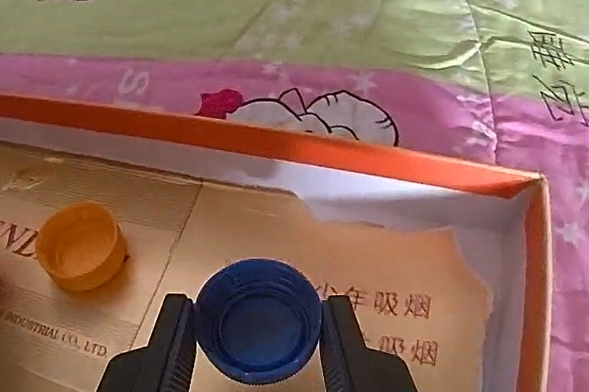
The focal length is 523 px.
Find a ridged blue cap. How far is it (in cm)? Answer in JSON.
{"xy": [259, 334], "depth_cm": 12.0}
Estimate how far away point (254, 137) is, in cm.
16.4
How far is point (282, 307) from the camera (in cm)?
12.2
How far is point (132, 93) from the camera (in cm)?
22.3
